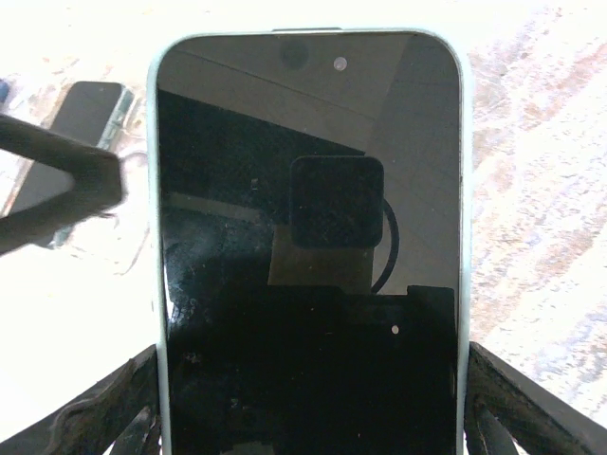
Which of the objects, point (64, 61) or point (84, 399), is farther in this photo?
point (64, 61)

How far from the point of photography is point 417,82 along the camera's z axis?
0.268ft

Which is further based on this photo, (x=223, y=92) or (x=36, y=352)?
(x=36, y=352)

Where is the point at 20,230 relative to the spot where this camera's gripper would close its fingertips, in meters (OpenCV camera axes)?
(-0.086, -0.034, 0.013)

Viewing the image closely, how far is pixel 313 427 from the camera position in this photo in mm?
86

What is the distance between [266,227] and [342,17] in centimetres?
24.2

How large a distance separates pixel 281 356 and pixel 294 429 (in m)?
0.018

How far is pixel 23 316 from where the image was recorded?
0.899 feet

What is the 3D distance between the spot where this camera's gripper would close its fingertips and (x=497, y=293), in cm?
12.4

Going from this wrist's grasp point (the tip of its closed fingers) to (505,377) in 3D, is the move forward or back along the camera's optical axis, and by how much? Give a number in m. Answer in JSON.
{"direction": "back", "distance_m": 0.023}

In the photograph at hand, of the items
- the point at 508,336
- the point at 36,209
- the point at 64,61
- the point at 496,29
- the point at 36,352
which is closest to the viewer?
the point at 36,209

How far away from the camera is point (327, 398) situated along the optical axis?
0.086 metres

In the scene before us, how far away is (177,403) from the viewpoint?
86mm

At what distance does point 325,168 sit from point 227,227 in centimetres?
2.6

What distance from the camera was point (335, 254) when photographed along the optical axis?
0.084 m

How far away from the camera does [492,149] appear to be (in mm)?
202

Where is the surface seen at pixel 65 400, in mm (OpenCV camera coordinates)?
(-157, 112, 238)

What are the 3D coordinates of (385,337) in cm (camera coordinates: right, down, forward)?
(1.8, 2.5, 8.5)

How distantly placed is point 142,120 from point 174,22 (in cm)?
10.3

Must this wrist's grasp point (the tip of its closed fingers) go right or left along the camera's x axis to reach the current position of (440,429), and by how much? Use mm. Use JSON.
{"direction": "right", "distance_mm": 29}

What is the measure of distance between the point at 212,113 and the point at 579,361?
18.1 cm

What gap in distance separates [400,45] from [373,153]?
0.024m

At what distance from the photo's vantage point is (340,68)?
3.23 inches

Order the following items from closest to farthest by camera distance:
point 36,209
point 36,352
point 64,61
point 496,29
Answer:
point 36,209
point 496,29
point 36,352
point 64,61

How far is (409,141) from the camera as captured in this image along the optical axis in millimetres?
83

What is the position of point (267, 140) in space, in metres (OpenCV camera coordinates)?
(-0.009, -0.020, 0.084)

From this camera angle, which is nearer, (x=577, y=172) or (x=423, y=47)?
(x=423, y=47)
